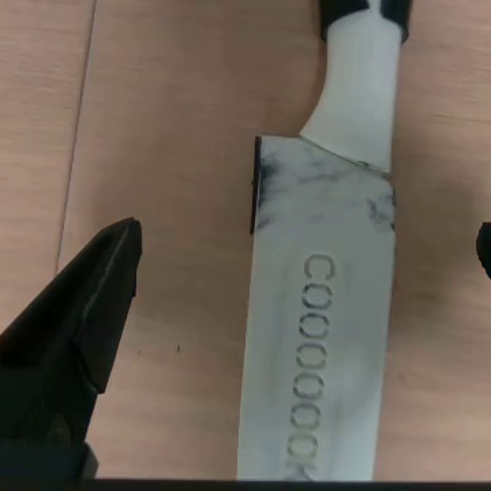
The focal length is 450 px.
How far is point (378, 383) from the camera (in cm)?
14.4
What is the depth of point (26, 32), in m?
0.166
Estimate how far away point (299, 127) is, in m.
0.164
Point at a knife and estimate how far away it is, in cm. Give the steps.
Position in the image: (323, 199)
Endpoints: (254, 235), (394, 244)
Span in pixels = sqrt((394 - 254)^2 + (244 - 235)^2) = 140 px
True span: about 4.5 cm
Distance from the camera = focal length * true span / span in pixels = 450 * 4.5 / 140 = 14.5 cm
